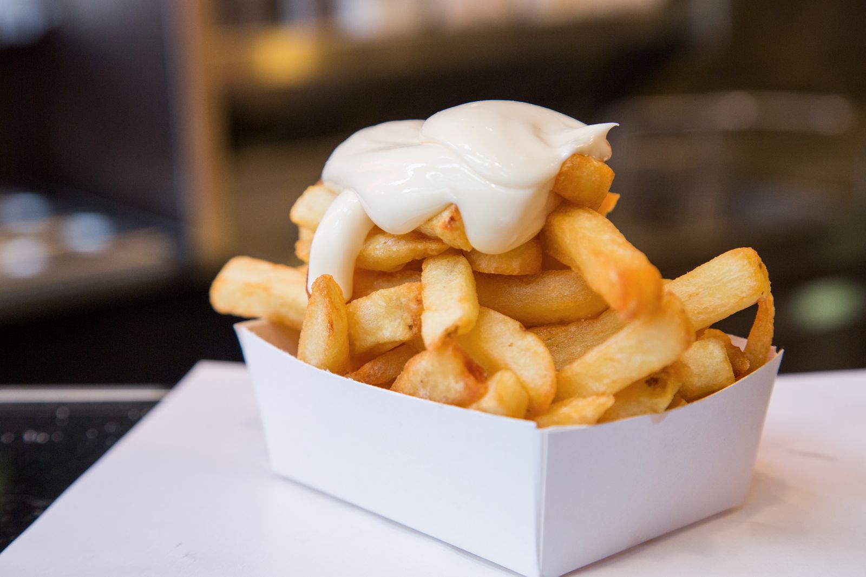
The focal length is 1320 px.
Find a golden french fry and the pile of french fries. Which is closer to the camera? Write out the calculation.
Golden french fry: at (629, 353), depth ~ 33.9 cm
Pile of french fries: at (518, 314), depth ~ 37.7 cm
Depths: 33.9 < 37.7
Closer: golden french fry
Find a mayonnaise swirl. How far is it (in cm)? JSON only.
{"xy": [445, 176], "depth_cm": 36.1}
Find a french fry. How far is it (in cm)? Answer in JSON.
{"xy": [539, 296], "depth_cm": 37.3}
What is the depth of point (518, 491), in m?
0.34
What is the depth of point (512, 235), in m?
0.36
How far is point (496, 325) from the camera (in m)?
0.36
